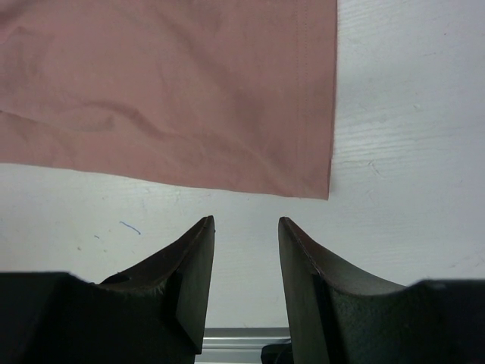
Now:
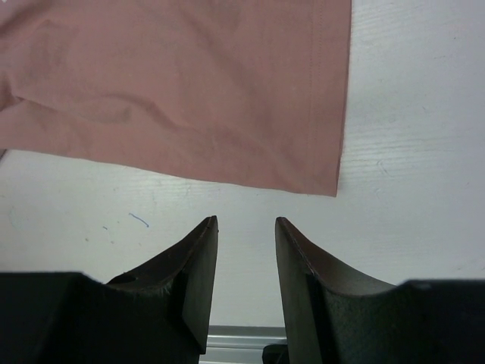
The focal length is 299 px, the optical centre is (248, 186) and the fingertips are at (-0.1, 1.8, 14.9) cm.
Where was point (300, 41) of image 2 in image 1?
[285, 41]
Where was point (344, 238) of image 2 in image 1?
[338, 239]
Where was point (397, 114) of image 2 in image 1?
[388, 114]
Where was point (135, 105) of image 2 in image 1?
[118, 113]
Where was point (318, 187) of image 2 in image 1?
[309, 190]
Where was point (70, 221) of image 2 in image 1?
[60, 231]
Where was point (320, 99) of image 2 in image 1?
[308, 101]
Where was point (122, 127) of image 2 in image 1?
[106, 136]
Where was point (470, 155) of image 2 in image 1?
[465, 153]
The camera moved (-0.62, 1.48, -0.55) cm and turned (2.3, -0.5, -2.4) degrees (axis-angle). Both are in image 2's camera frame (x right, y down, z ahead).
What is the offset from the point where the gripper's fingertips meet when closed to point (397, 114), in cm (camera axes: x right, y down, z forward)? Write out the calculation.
In image 1: (388, 114)
Lens distortion: small
With the camera's turn undone = (388, 114) rotated by (-2.3, 0.5, 2.4) degrees = (393, 132)
Shift in y = 132 − 114 = 18 px
Pixels from centre = 132 − 186 = -54 px
Depth = (focal length × move down − pixels from centre × move ahead) ÷ shift = (299 × 1.48 − (-54) × (-0.55)) ÷ 18 = (442.52 − 29.7) ÷ 18 = 412.82 ÷ 18 = 22.9 cm
Right of the camera = (x − centre x) × depth ÷ focal length = (397 − 248) × 22.9 ÷ 299 = 11.4 cm
Down from the camera = (y − centre y) × depth ÷ focal length = (114 − 186) × 22.9 ÷ 299 = -5.5 cm
From the fingertips = (right, down, depth) − fingertips = (11.4, -5.5, 22.9) − (-0.1, 1.8, 14.9) = (11.5, -7.3, 8.0) cm
Would closing now pinch that exact spot? no
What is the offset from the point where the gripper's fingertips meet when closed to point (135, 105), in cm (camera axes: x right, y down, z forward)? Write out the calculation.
In image 1: (118, 113)
Lens distortion: small
With the camera's turn undone = (118, 113) rotated by (-2.3, 0.5, 2.4) degrees = (125, 121)
Shift in y = 121 − 105 = 16 px
Pixels from centre = 121 − 186 = -65 px
Depth = (focal length × move down − pixels from centre × move ahead) ÷ shift = (299 × 1.48 − (-65) × (-0.55)) ÷ 16 = (442.52 − 35.75) ÷ 16 = 406.77 ÷ 16 = 25.4 cm
Right of the camera ≈ -9.7 cm
Down from the camera ≈ -7.0 cm
From the fingertips = (right, down, depth) − fingertips = (-9.7, -7.0, 25.4) − (-0.1, 1.8, 14.9) = (-9.6, -8.8, 10.5) cm
Would closing now pinch that exact spot? no
